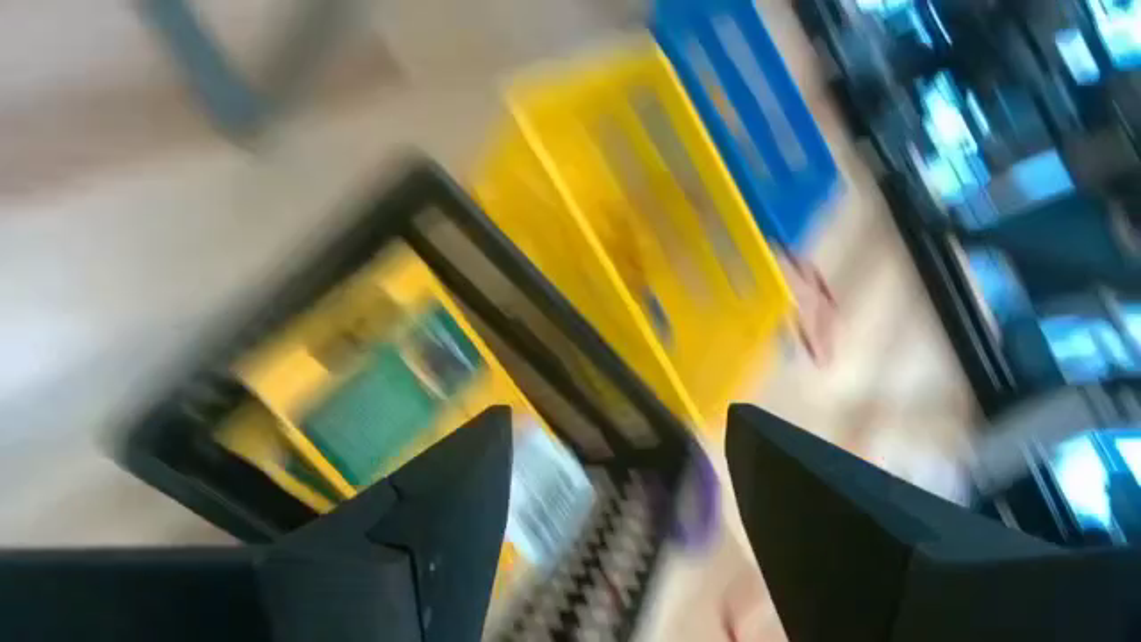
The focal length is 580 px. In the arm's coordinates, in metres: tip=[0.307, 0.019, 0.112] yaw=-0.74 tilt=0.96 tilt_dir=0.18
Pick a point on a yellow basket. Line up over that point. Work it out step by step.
Yellow basket: at (603, 188)
Going straight down, the gripper lands at: (373, 480)
Offset right in the image ≈ 0.100 m
Offset up in the image ≈ 0.155 m
Image right, in the arm's axes = (cos(yaw), sin(yaw)) = (cos(-0.74), sin(-0.74)) = (0.738, -0.674)
Image up, in the arm's axes = (-sin(yaw), cos(yaw)) = (0.674, 0.738)
Move = offset right × image right + offset up × image up = 0.100 × (0.738, -0.674) + 0.155 × (0.674, 0.738) = (0.178, 0.047) m
Target = tip + move = (0.307, 0.019) + (0.178, 0.047) = (0.485, 0.066) m
Length of the move = √(0.178² + 0.047²) = 0.184 m
Lined up to begin with (within 0.02 m)? 0.184 ≥ 0.02, so no
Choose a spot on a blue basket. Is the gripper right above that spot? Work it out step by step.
Blue basket: at (710, 34)
Going straight down, the gripper lands at: (373, 480)
Offset right in the image ≈ 0.169 m
Offset up in the image ≈ 0.286 m
Image right, in the arm's axes = (cos(yaw), sin(yaw)) = (cos(-0.74), sin(-0.74)) = (0.738, -0.674)
Image up, in the arm's axes = (-sin(yaw), cos(yaw)) = (0.674, 0.738)
Move = offset right × image right + offset up × image up = 0.169 × (0.738, -0.674) + 0.286 × (0.674, 0.738) = (0.317, 0.097) m
Target = tip + move = (0.307, 0.019) + (0.317, 0.097) = (0.624, 0.116) m
Length of the move = √(0.317² + 0.097²) = 0.332 m
Lined up (within 0.02 m)? 0.332 ≥ 0.02, so no
